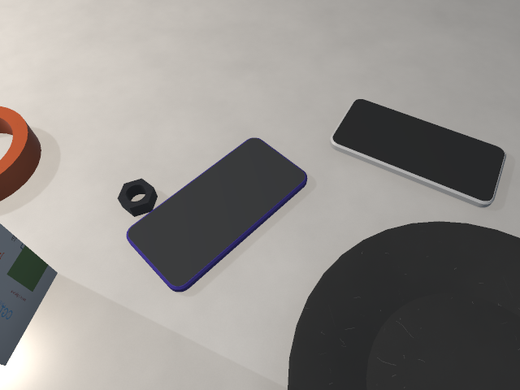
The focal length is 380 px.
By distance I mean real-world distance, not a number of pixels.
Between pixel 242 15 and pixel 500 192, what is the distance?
13.58 inches

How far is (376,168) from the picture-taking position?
0.337m

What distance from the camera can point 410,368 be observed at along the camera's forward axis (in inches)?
9.56

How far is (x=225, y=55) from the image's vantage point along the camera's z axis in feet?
1.402

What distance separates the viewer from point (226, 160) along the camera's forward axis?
0.333 meters

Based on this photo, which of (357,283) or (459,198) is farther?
(459,198)

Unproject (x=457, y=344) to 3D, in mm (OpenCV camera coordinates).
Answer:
(128, 98, 250)

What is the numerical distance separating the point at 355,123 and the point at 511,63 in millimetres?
204

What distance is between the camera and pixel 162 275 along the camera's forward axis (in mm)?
276

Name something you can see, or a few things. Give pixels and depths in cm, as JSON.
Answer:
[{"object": "nut", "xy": [136, 190], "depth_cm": 32.0}]

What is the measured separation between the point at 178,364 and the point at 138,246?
0.294 feet

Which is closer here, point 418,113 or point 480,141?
point 480,141

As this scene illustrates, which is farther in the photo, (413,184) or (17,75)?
(17,75)

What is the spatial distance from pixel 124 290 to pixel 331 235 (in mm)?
160

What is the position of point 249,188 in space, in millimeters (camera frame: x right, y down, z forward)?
(-9, -6, 317)

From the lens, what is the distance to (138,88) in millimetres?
399

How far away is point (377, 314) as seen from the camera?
10.21 inches

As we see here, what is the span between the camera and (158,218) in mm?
302
